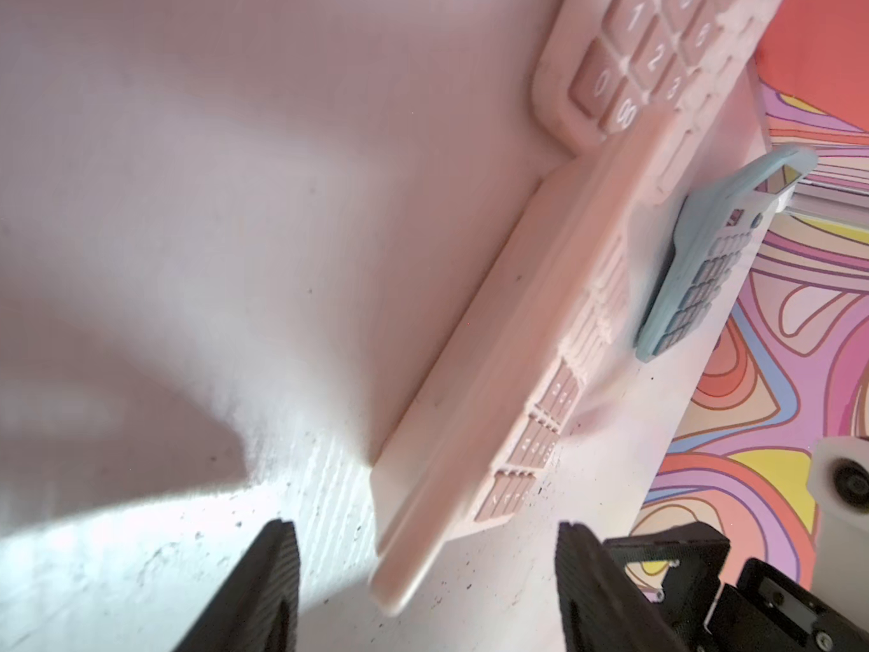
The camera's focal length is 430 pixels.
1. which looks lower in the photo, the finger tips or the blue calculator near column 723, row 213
The finger tips are lower in the photo.
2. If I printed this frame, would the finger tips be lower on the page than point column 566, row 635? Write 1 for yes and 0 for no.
0.
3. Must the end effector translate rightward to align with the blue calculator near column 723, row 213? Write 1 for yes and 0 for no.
1
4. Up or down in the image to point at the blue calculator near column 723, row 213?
Needs to go up.
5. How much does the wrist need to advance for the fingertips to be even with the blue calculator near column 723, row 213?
Around 16.9 cm to go.
